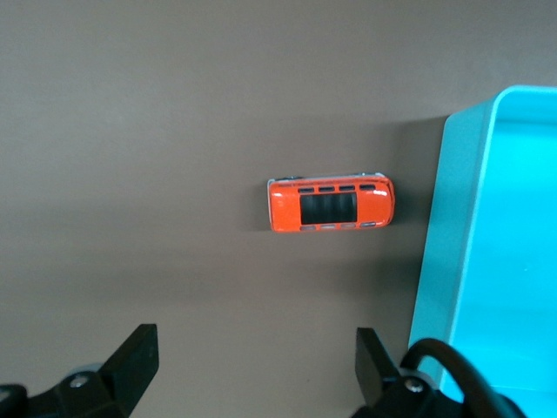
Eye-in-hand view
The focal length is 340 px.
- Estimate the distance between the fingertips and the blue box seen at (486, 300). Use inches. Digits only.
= 12.1
